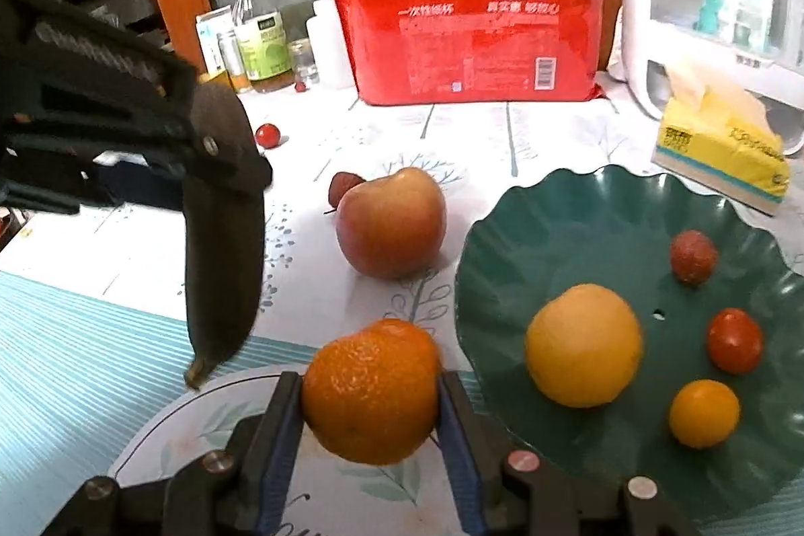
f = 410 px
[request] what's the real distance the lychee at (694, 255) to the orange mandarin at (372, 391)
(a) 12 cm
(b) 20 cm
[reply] (b)
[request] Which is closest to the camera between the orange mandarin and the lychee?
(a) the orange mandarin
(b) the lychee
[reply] (a)
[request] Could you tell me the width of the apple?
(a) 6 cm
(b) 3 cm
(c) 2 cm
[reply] (a)
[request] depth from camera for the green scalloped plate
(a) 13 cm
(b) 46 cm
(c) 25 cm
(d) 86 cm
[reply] (c)
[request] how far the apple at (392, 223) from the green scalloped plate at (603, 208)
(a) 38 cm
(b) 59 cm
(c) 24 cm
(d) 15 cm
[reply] (d)
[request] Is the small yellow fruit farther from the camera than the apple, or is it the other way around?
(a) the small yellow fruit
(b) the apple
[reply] (b)
